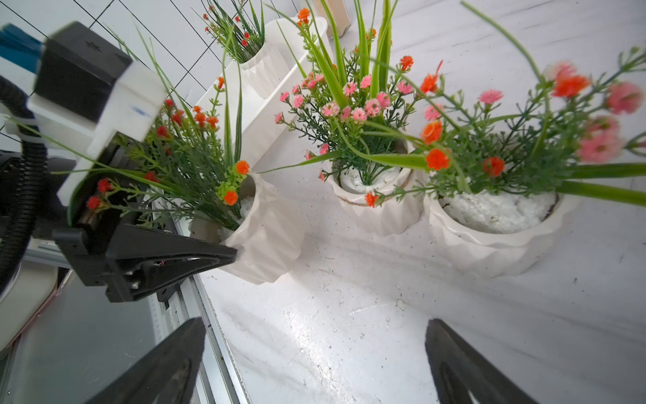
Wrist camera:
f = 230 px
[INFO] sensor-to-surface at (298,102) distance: 6.6in
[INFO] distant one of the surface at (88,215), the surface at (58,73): the surface at (88,215)
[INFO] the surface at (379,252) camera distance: 9.8in
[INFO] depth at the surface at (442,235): 6.8in
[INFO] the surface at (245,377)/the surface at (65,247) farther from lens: the surface at (245,377)
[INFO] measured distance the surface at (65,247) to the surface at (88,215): 0.9in
